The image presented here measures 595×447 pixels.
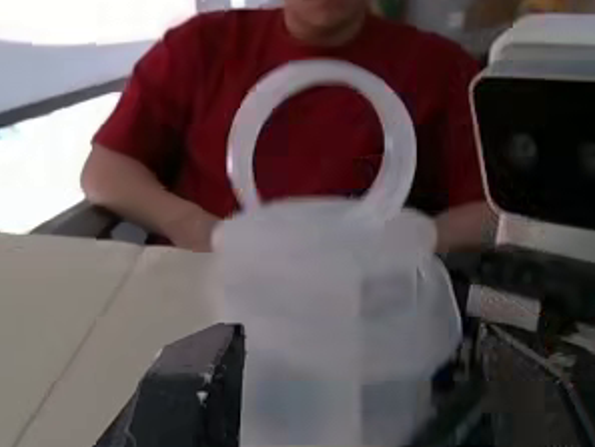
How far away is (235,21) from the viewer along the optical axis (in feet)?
3.86

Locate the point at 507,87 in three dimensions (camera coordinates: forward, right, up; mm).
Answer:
(196, 51, 33)

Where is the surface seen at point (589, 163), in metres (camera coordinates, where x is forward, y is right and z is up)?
(0.193, 0.070, 0.014)

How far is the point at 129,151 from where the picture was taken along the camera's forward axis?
1.13 metres

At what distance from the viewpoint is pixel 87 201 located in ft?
3.75

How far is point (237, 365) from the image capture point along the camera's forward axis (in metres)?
0.09

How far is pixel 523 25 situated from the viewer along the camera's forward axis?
0.21 m

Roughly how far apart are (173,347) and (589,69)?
134mm

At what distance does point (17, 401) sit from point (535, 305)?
1.302ft

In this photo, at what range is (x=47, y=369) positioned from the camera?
53.0cm

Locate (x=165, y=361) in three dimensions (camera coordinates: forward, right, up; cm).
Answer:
(8.4, -1.4, -1.5)

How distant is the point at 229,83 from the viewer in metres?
1.12

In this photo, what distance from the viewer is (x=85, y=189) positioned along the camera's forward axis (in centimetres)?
113.4

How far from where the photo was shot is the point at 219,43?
1152mm
